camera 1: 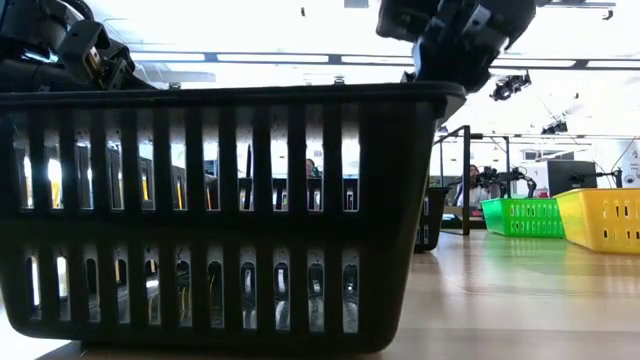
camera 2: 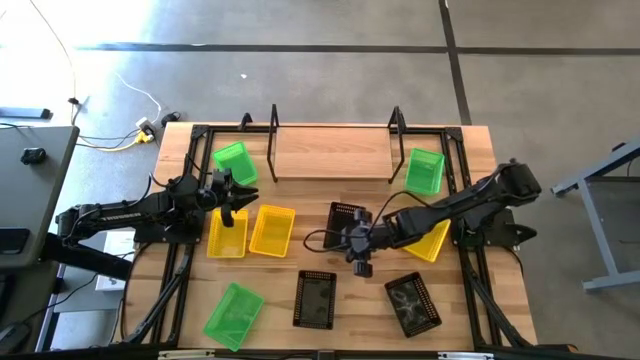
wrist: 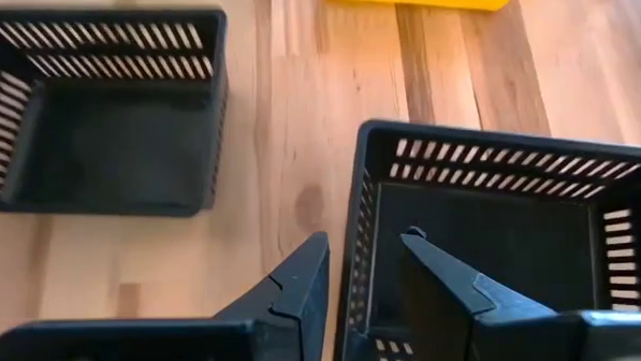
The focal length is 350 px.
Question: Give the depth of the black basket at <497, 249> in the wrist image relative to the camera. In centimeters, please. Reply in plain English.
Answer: I'd estimate 19.4 cm.

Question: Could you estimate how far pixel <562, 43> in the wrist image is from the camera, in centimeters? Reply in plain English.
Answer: Its depth is about 23.0 cm.

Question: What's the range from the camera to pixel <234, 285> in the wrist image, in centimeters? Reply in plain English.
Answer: Approximately 19.6 cm.

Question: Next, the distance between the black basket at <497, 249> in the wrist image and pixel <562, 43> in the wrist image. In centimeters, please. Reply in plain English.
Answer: Roughly 15.1 cm.

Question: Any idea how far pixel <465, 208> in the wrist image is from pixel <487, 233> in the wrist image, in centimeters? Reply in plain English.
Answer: Looks like 1.9 cm.

